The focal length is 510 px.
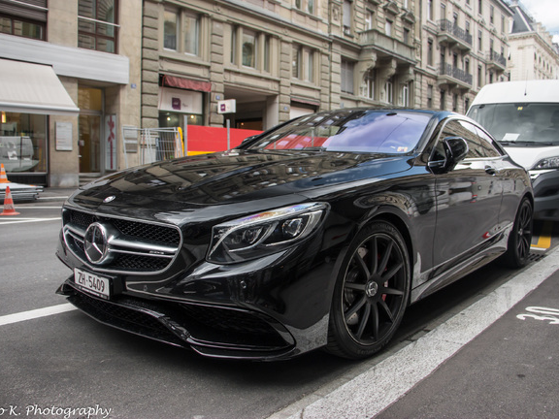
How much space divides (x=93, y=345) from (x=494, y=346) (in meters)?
2.30

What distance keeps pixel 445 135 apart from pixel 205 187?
1999 mm

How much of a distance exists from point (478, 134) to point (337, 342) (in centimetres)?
282

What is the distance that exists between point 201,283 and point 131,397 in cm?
60

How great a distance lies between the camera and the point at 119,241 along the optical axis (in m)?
2.52

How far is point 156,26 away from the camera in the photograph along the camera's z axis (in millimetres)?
18417

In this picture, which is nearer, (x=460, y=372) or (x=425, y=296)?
(x=460, y=372)

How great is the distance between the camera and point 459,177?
11.8ft

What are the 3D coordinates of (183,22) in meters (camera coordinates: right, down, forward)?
(-3.68, -7.19, 19.53)

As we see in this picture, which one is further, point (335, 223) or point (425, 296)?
point (425, 296)

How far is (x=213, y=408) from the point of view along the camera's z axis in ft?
7.11

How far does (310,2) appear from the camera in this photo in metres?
25.1

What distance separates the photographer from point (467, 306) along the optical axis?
374 cm

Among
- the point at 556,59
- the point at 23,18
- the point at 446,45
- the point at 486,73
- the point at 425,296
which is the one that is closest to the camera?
the point at 425,296

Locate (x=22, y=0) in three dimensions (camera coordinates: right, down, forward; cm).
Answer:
(-761, -621, 1515)

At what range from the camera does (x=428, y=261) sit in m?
3.19

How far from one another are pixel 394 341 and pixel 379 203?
899 mm

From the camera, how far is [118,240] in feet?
8.29

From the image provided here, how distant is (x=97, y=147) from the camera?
18.2 meters

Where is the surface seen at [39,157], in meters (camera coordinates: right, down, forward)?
(-7.42, -1.61, 15.77)

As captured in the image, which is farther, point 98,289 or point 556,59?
point 556,59

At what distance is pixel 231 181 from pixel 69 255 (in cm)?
106

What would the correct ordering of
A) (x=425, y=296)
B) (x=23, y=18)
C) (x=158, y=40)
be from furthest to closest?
(x=158, y=40) > (x=23, y=18) > (x=425, y=296)
